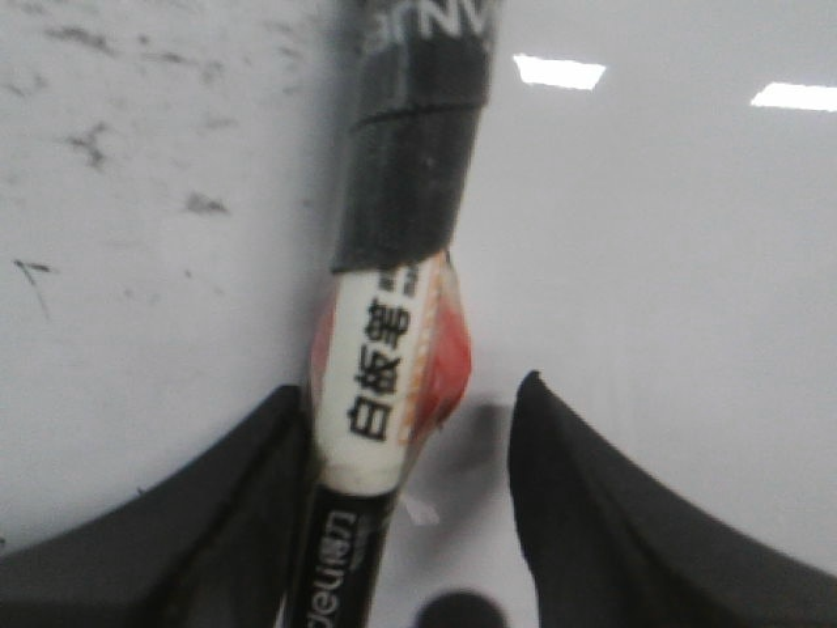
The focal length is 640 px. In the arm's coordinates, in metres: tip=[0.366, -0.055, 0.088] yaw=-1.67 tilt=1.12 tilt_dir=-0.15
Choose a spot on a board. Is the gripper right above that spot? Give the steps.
Board: pixel (679, 262)
Going straight down, the gripper lands at: (417, 471)
Gap right in the image ≈ 0.048 m
Gap up in the image ≈ 0.035 m
Image right, in the arm's axes = (cos(yaw), sin(yaw)) = (cos(-1.67), sin(-1.67)) = (-0.099, -0.995)
Image up, in the arm's axes = (-sin(yaw), cos(yaw)) = (0.995, -0.099)
Move = gap right * image right + gap up * image up = 0.048 * (-0.099, -0.995) + 0.035 * (0.995, -0.099) = (0.030, -0.051) m
Target = tip + move = (0.366, -0.055) + (0.030, -0.051) = (0.396, -0.106) m
Length of the move = sqrt(0.030^2 + (-0.051)^2) = 0.059 m
Lined up (within 0.02 m)? 0.059 >= 0.02, so no
